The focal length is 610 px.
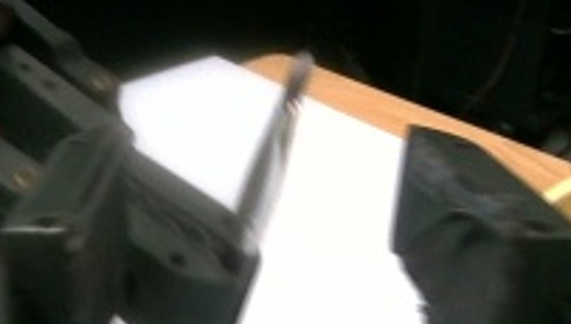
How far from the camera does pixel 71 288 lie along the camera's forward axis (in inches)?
2.71

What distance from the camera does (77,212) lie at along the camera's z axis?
0.231 ft

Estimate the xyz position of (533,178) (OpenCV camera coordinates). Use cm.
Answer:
(19.3, 1.3, 51.6)

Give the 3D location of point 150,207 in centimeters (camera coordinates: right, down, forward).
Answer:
(-2.7, 0.9, 12.1)

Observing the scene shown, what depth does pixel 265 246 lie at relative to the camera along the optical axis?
406 millimetres

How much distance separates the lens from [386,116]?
0.61m

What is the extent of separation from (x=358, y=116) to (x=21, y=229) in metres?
0.56

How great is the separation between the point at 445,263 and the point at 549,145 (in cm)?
187.4

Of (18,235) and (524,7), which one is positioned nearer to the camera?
(18,235)

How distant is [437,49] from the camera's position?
166.7 centimetres

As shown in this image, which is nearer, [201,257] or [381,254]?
[201,257]

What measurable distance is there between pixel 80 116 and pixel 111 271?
75mm

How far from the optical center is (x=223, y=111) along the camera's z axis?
58.4cm

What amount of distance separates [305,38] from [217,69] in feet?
3.50

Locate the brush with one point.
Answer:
(260,190)

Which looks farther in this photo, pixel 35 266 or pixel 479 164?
pixel 479 164

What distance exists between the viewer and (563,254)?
0.07 metres

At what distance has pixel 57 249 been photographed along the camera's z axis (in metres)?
0.07
